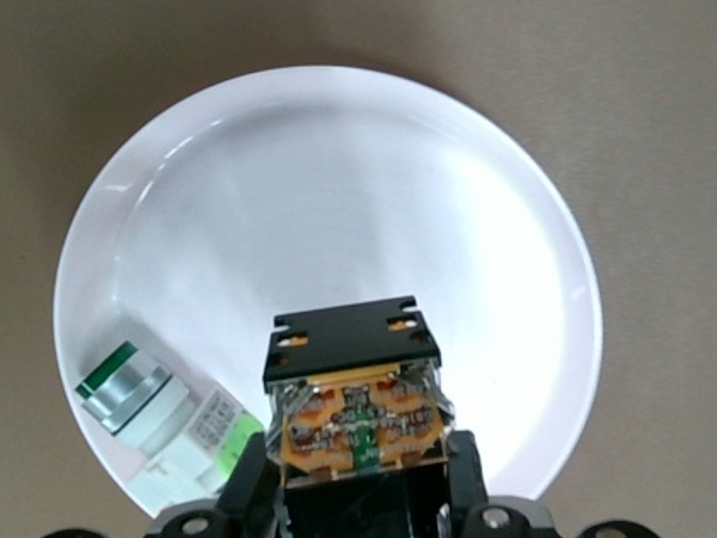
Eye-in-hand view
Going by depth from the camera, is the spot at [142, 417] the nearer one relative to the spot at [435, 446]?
nope
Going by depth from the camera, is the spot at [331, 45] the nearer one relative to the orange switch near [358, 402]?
nope
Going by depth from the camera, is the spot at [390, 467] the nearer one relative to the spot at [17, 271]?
yep
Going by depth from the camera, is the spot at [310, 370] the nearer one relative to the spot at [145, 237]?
yep
